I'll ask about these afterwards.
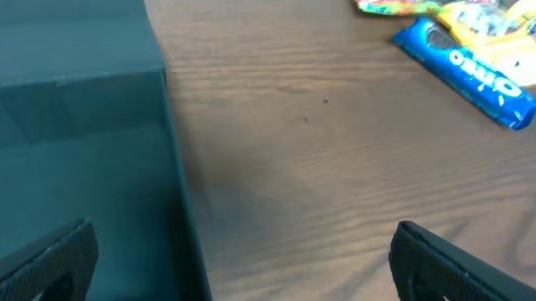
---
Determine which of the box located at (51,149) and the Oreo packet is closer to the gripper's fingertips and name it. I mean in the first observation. The box.
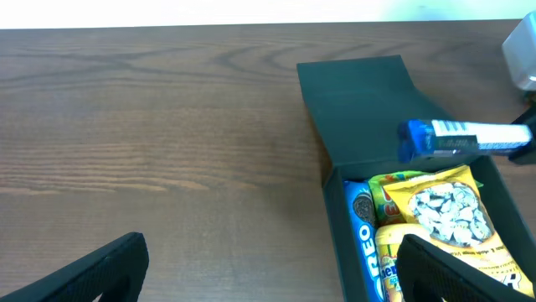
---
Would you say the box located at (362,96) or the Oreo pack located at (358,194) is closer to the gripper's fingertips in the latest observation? The Oreo pack.
